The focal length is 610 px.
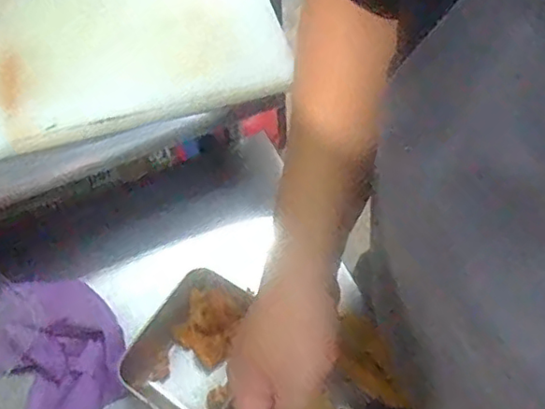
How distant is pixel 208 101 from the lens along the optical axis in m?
0.614

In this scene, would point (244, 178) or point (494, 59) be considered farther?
point (244, 178)

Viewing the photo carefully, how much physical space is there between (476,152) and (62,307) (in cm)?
47.4

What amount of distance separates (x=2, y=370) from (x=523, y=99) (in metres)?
0.541

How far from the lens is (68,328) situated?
60.1cm

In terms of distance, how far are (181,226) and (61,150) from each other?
178mm

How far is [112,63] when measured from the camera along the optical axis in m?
0.639

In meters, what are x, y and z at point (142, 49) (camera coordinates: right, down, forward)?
(-0.142, -0.170, 0.645)

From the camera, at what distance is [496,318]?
0.292 meters

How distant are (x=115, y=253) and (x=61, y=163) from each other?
141 millimetres

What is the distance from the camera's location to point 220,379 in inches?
23.42

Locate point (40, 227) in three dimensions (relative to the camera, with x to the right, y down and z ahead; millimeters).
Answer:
(-256, 25, 665)

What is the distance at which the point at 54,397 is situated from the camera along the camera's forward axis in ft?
1.866

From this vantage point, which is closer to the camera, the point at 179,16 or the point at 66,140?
the point at 66,140

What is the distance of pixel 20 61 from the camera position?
633 mm

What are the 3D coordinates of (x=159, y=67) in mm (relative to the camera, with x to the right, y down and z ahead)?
(-120, -145, 628)

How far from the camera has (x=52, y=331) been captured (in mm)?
600

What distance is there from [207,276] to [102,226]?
0.516ft

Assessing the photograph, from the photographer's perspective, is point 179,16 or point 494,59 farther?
point 179,16

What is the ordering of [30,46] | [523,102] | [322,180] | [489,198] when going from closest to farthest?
[523,102], [489,198], [322,180], [30,46]

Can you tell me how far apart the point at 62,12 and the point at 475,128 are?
55.3 centimetres

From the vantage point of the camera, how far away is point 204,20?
66.9cm

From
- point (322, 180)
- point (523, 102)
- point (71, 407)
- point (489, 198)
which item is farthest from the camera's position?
point (71, 407)
